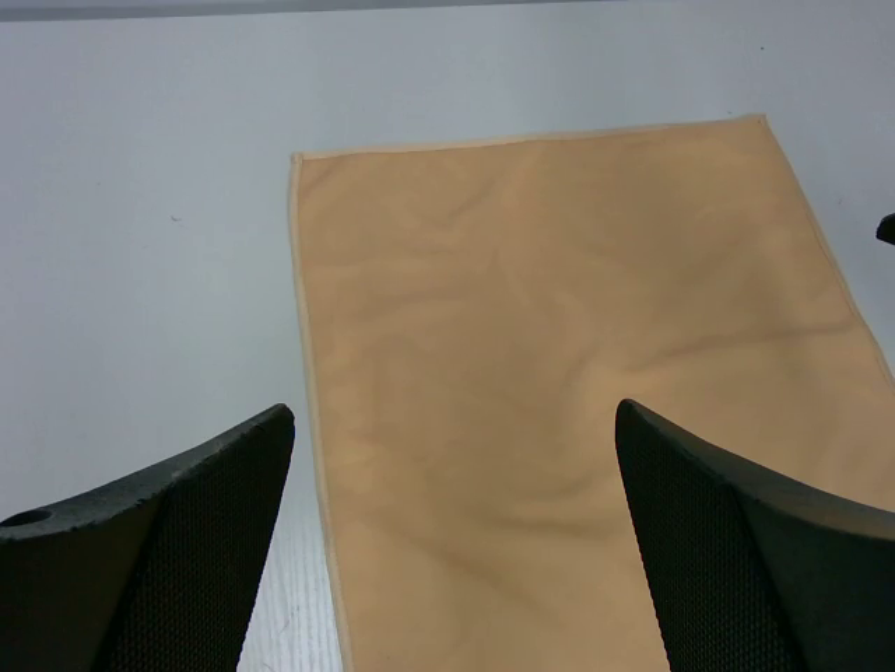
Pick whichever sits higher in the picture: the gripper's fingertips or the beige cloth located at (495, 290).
The beige cloth located at (495, 290) is higher in the picture.

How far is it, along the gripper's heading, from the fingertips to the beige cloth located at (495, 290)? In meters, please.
About 0.242 m, forward only.

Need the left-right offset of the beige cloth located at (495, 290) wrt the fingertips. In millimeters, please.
About 36 mm to the right, I think.

